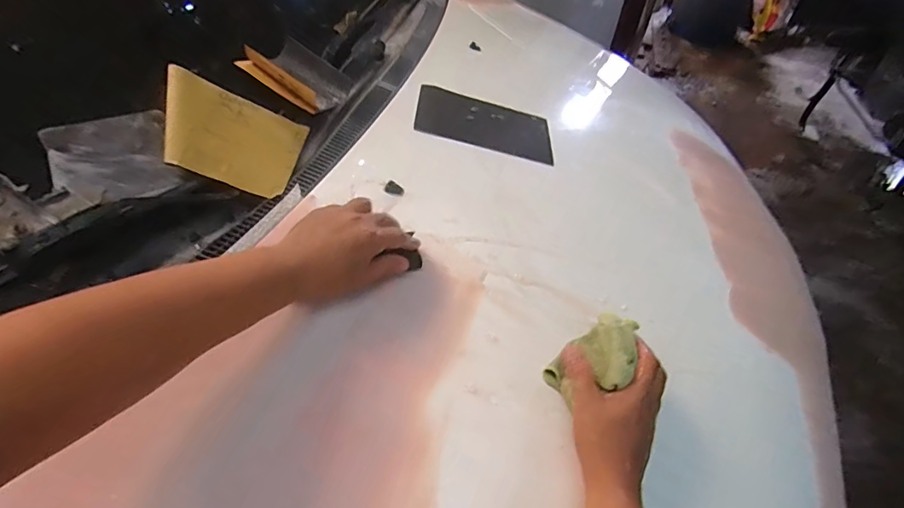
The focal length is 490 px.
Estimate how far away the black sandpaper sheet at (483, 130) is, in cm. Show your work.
Opposite edges: (417, 106), (550, 140)
Actual size ≈ 22.7 cm
Size in pixels = √((550 − 417)² + (140 − 106)²) = 137 px
Distance from the camera = focal length × actual size ÷ size in pixels = 490 × 22.7 ÷ 137 = 81.2 cm
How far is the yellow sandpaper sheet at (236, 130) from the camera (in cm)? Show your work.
Opposite edges: (165, 111), (296, 164)
Actual size ≈ 17.3 cm
Size in pixels = √((296 − 165)² + (164 − 111)²) = 141 px
Distance from the camera = focal length × actual size ÷ size in pixels = 490 × 17.3 ÷ 141 = 60.1 cm
